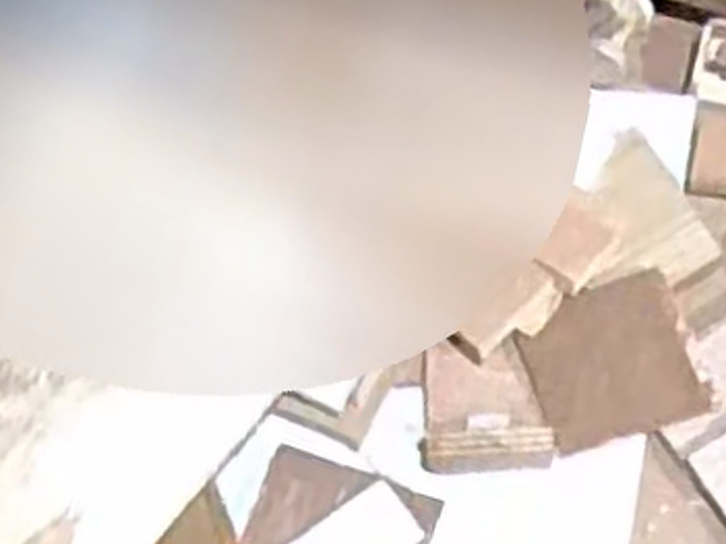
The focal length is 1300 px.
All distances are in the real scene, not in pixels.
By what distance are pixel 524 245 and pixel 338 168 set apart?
0.357 feet

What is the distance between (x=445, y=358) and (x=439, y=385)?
0.050ft

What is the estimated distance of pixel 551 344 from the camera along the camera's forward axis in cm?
70.0

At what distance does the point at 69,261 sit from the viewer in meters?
0.727

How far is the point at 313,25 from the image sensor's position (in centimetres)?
76.7

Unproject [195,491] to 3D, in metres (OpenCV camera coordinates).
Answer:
(-0.085, 0.114, 0.691)

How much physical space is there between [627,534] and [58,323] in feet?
1.060

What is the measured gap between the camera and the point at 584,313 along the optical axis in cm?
70.2

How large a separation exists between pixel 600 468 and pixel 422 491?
97mm

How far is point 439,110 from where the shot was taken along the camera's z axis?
0.731 m

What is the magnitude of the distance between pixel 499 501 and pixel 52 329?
25.4 centimetres

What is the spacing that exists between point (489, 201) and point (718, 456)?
0.610 ft

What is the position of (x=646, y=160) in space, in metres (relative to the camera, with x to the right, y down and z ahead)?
(0.163, -0.065, 0.745)

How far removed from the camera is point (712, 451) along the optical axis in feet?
2.219

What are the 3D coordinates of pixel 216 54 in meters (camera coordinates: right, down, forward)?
(-0.078, -0.118, 0.750)

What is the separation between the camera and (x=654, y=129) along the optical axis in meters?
0.755

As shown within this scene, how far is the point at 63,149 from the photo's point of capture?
0.731 m

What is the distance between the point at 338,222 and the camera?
722 millimetres
